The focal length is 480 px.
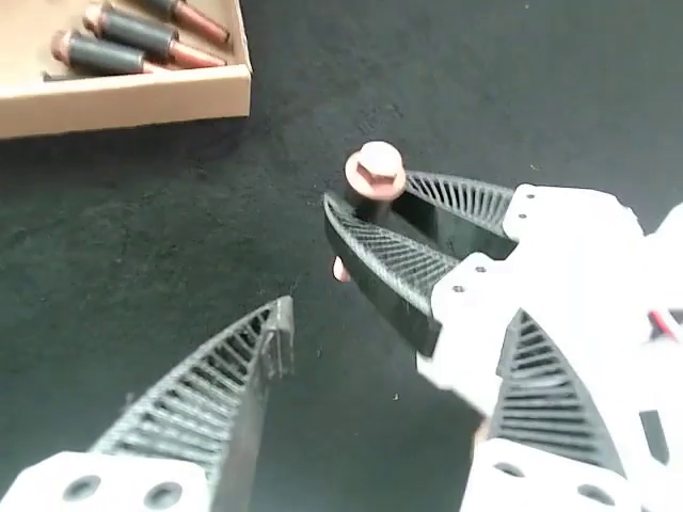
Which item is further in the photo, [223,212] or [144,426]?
[223,212]

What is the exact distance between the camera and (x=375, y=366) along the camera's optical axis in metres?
0.256

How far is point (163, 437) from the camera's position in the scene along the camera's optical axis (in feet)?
0.277

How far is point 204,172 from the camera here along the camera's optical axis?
0.260 meters

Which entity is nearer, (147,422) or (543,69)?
(147,422)

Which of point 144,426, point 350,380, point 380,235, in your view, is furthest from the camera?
point 350,380

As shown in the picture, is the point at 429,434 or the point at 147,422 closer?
the point at 147,422

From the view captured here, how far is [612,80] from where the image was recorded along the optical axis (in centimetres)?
33.3

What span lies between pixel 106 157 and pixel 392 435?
0.672 feet

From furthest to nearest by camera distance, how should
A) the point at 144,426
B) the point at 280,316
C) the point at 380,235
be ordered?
the point at 380,235 → the point at 280,316 → the point at 144,426

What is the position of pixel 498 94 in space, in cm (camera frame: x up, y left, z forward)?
(9.9, -10.7, 31.2)

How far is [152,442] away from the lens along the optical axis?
0.274ft

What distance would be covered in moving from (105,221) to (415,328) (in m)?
0.177

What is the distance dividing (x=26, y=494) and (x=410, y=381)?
20.9 cm

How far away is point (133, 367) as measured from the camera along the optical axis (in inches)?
9.11

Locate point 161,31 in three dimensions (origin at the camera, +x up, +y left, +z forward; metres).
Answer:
(0.115, 0.089, 0.257)

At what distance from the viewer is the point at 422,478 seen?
0.246m

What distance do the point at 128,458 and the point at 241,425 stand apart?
0.022m

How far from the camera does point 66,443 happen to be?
21.8 centimetres

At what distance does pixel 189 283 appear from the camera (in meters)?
0.246

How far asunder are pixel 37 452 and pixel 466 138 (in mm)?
279

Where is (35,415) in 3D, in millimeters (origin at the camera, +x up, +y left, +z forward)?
(-75, 133, 218)

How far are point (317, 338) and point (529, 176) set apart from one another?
0.549 feet
